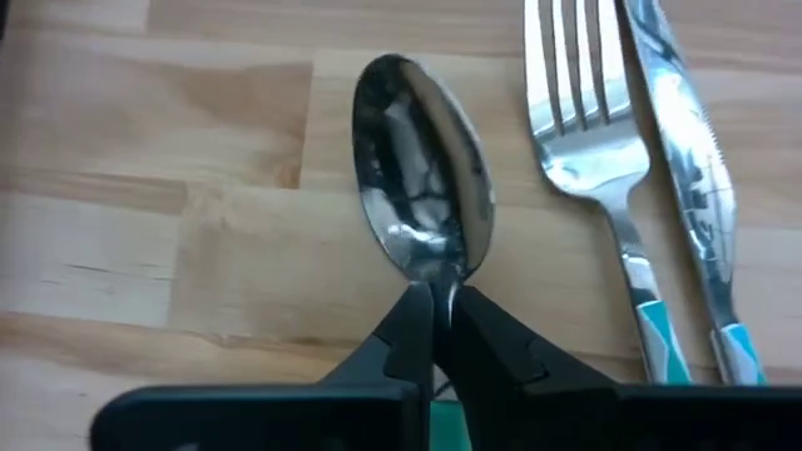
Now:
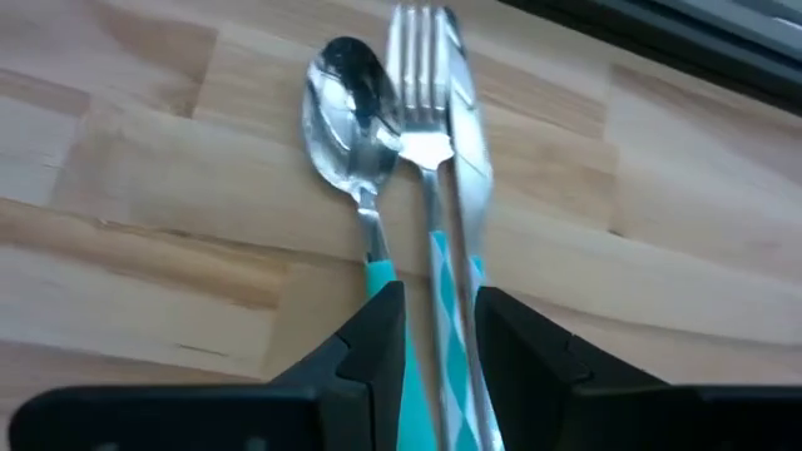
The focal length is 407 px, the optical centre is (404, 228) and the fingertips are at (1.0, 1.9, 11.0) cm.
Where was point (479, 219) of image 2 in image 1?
[725, 260]
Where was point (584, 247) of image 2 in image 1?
out of view
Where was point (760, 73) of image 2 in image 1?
out of view
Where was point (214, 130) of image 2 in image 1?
[328, 198]
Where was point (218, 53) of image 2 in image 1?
[316, 94]
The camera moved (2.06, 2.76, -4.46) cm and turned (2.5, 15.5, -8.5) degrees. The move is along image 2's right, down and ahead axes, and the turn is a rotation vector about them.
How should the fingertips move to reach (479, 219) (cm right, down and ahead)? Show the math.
Same point in image 1: (725, 260)
Lens distortion: small
Without the rotation = (725, 260) rotated by (-2.5, -15.5, 8.5) degrees = (569, 305)
Parallax in x = 569 - 479 = 90 px
Pixels from centre = 569 - 404 = 165 px
Depth = (focal length * move right - pixels from centre * move ahead) / parallax = (407 * 2.06 - 165 * (-4.46)) / 90 = (838.42 - (-735.9)) / 90 = 1574.32 / 90 = 17.5 cm
Right of the camera = (x - centre x) * depth / focal length = (479 - 404) * 17.5 / 407 = 3.2 cm
Down from the camera = (y - centre y) * depth / focal length = (219 - 228) * 17.5 / 407 = -0.4 cm
Offset = (right, down, depth) - fingertips = (3.2, -0.4, 17.5) - (1.0, 1.9, 11.0) = (2.2, -2.3, 6.5) cm
Between the fingers? no
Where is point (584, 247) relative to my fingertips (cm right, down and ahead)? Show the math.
Same point in image 1: out of view, so can't triangulate
Estimated depth ≈ 18.3 cm
Right of the camera = (x - centre x) * depth / focal length = (584 - 404) * 18.3 / 407 = 8.1 cm
Down from the camera = (y - centre y) * depth / focal length = (247 - 228) * 18.3 / 407 = 0.9 cm
Offset = (right, down, depth) - fingertips = (8.1, 0.9, 18.3) - (1.0, 1.9, 11.0) = (7.1, -1.0, 7.3) cm
Between the fingers? no
